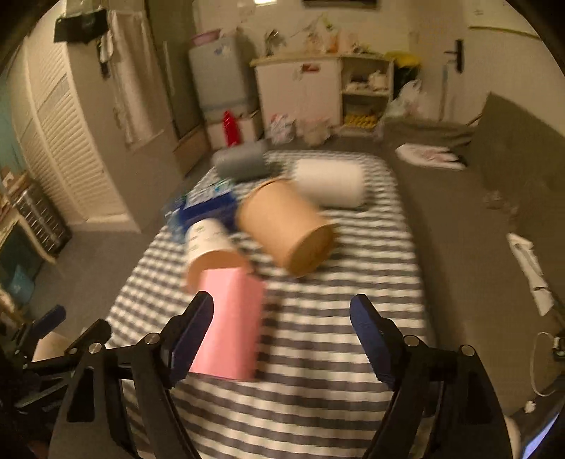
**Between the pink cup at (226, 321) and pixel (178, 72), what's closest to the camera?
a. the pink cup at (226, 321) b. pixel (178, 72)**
a

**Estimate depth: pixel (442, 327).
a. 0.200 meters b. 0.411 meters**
b

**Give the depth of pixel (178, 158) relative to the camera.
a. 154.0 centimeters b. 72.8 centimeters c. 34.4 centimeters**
a

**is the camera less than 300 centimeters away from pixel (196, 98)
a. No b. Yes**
b

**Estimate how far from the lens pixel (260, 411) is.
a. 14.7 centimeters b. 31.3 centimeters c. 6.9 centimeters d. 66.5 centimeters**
a

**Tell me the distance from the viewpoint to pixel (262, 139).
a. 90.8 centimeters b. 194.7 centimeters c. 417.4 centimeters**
b

